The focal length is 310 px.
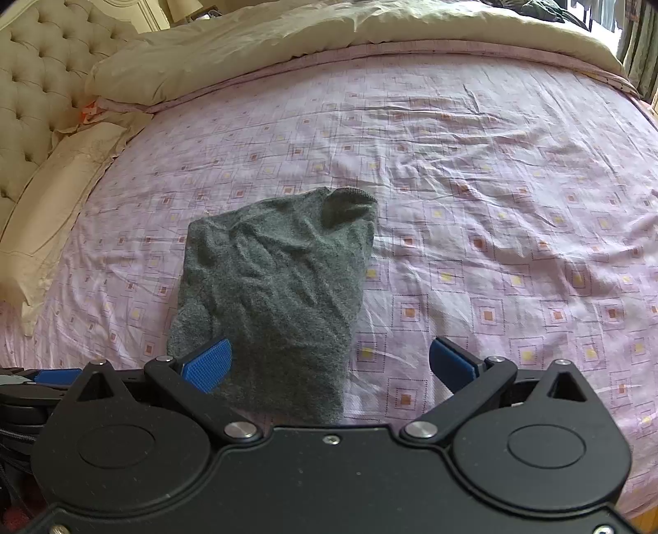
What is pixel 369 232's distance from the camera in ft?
1.07

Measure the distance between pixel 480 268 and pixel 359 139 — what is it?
0.908ft

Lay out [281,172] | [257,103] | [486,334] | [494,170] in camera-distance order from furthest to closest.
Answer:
1. [257,103]
2. [281,172]
3. [494,170]
4. [486,334]

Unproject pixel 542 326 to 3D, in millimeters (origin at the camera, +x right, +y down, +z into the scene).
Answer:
(208, 55, 252)

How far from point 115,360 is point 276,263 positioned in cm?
28.8

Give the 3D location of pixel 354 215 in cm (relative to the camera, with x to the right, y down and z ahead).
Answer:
(2.2, -6.2, 33.3)

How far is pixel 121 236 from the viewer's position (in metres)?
0.47

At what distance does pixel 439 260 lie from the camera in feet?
1.04

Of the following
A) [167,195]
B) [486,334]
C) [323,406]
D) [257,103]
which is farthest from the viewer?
[257,103]

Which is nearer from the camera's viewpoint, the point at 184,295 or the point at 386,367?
the point at 386,367

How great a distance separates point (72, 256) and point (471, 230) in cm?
76.2

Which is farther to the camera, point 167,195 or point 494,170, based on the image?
point 167,195

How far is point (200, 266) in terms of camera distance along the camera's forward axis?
332 millimetres

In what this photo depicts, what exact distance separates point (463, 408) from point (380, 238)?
0.29m

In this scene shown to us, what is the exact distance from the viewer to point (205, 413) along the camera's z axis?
0.06m

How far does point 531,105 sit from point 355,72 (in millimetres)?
383

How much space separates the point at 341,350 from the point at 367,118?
0.40 m

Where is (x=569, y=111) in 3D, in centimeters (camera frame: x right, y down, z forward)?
(46.3, -31.5, 40.9)

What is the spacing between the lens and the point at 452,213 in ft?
1.13

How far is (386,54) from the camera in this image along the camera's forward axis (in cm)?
60.5

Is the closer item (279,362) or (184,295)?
(279,362)

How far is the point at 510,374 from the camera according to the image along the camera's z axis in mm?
77

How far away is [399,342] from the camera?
0.28m
